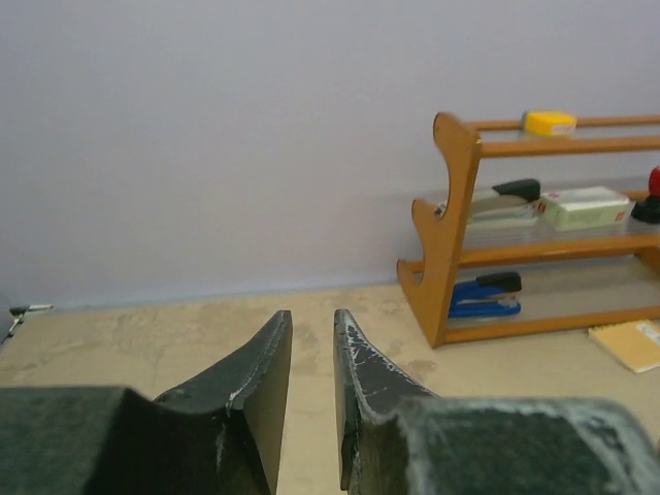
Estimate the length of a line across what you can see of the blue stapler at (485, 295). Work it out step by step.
True size ≈ 6.4 cm
Opposite edges: (485, 275), (485, 317)
Size in the image = 317 − 275 = 42 px
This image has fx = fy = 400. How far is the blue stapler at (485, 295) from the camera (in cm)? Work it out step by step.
Depth = focal length × true size ÷ size in the image = 400 × 6.4 ÷ 42 = 61.0 cm
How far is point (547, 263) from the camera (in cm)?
74.9
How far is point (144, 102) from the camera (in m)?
0.532
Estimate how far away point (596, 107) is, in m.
0.627
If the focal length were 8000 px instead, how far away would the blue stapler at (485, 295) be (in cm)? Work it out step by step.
Depth = focal length × true size ÷ size in the image = 8000 × 6.4 ÷ 42 = 1219.0 cm
